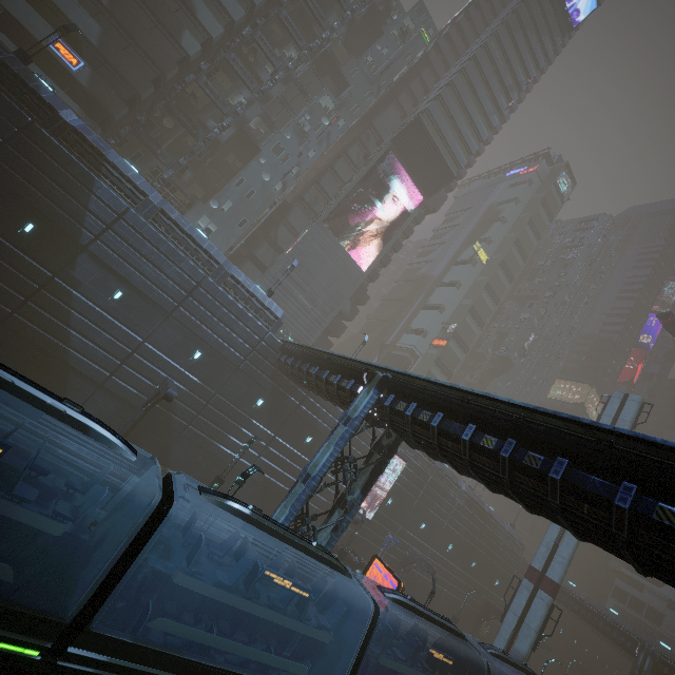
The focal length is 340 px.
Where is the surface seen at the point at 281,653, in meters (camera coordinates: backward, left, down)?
(-11.16, 1.87, 10.44)

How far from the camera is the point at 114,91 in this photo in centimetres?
2823

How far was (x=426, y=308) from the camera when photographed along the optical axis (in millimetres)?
65000

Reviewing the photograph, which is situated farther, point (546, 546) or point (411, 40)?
point (411, 40)

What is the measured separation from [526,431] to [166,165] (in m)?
35.5

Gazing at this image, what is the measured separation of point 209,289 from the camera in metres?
23.9

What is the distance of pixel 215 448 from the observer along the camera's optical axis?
25.0m

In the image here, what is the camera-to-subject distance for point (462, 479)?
6072 centimetres

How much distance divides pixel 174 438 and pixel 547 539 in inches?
1174

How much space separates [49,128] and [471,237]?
6878 centimetres

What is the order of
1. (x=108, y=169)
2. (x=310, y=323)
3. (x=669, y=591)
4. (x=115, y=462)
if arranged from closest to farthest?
(x=115, y=462), (x=108, y=169), (x=310, y=323), (x=669, y=591)

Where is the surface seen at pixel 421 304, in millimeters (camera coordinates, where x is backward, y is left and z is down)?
(-66688, -16568, -6565)

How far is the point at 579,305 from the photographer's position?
2933 inches

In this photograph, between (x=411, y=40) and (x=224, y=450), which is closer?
(x=224, y=450)

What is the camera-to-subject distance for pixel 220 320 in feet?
80.2

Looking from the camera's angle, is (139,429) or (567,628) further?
(567,628)

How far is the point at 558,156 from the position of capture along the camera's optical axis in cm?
7556

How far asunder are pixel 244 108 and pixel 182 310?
23.6m

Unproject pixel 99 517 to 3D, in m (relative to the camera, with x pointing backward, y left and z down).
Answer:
(-12.80, 9.02, 6.82)

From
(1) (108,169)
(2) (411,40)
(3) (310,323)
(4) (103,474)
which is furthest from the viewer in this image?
(2) (411,40)

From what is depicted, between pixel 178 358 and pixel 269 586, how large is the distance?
1670cm

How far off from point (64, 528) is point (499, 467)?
1049 centimetres

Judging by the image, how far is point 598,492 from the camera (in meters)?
7.52
